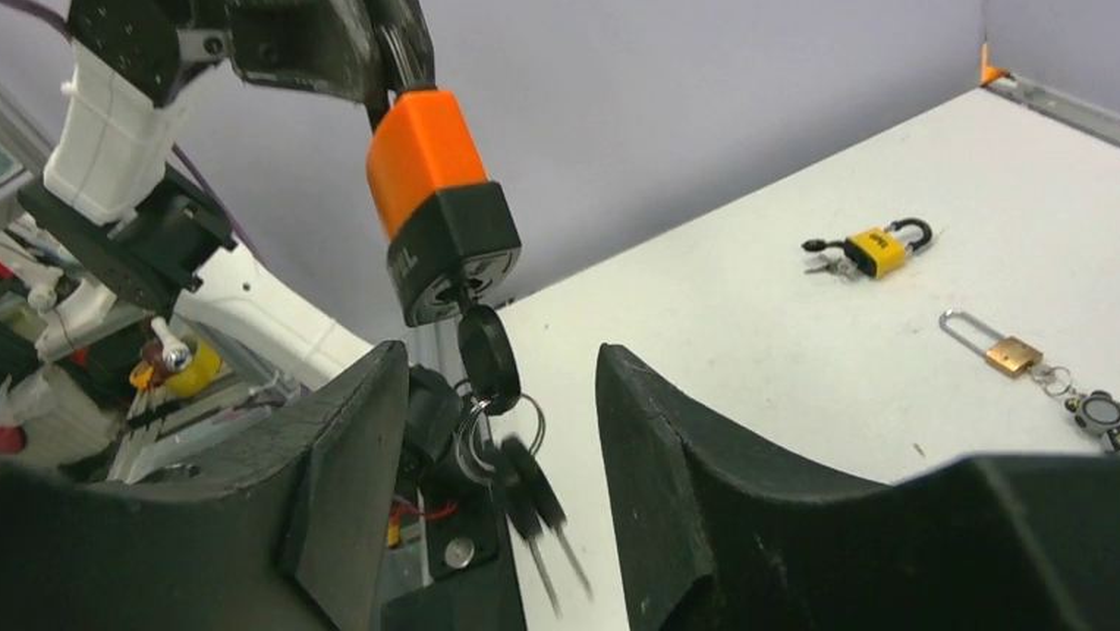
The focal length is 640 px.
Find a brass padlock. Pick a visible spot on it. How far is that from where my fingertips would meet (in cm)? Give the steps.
Where the fingertips would meet: at (500, 356), depth ≈ 14.9 cm
Brass padlock: at (1012, 355), depth ≈ 51.1 cm
Forward = object depth − fingertip depth = 51.1 − 14.9 = 36.2 cm
Right of the fingertips ≈ 40.9 cm
Down from the fingertips ≈ 4.5 cm
Straight-line distance = √(forward² + right² + down²) = √(36.2² + 40.9² + 4.5²) = 54.8 cm
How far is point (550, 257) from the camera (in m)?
0.87
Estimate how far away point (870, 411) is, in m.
0.54
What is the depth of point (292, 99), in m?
0.69
